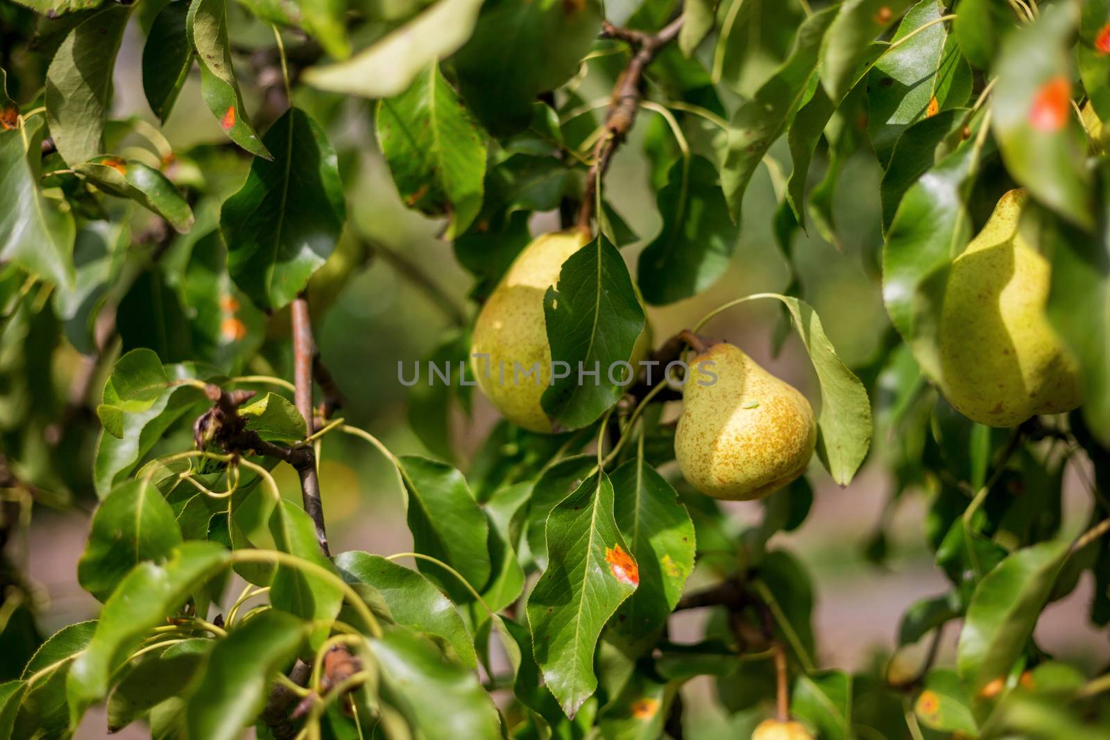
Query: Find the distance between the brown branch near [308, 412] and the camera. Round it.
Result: 0.48 m.
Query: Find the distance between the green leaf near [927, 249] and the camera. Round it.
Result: 0.37 m.
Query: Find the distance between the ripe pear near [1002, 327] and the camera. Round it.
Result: 0.40 m.
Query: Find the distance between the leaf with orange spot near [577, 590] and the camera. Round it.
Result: 0.44 m.
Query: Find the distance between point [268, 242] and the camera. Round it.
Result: 0.47 m.
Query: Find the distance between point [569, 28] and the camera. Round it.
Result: 0.39 m.
